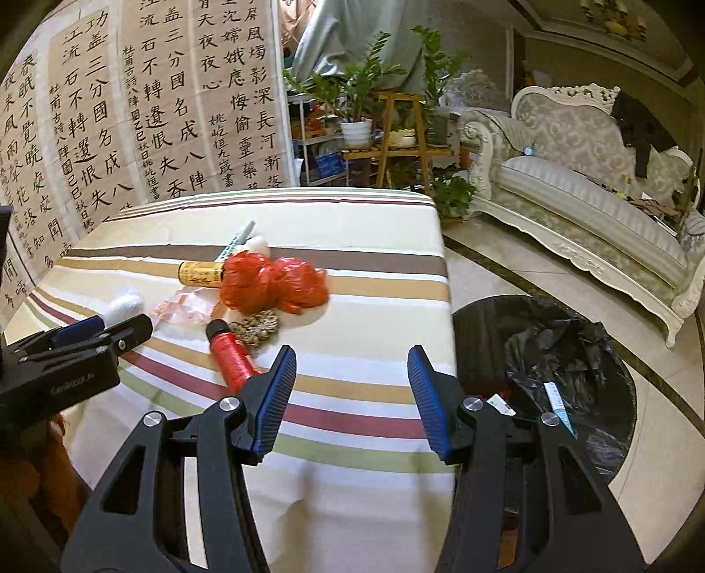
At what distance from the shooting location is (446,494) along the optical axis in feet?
0.333

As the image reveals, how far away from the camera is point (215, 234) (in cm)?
32.1

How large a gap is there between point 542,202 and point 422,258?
134.8 cm

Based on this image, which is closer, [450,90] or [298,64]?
[298,64]

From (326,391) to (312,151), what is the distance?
1454 mm

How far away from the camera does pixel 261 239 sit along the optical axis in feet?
0.833

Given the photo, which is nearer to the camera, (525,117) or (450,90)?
(525,117)

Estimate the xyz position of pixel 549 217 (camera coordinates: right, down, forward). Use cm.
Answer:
(106.3, -36.2, 115.9)

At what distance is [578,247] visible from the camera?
42.06 inches

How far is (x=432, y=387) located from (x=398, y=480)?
2.65 inches

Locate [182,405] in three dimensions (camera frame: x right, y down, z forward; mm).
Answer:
(-115, 82, 144)

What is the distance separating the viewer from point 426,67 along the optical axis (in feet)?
3.098

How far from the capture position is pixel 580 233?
1032 millimetres

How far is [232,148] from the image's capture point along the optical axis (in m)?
0.894

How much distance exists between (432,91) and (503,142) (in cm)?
51.5

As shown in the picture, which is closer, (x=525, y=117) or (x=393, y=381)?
(x=393, y=381)

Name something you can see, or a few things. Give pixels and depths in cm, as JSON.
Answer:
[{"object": "black-lined trash bin", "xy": [569, 348], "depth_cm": 25.9}]

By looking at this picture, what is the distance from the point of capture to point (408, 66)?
1.227 meters
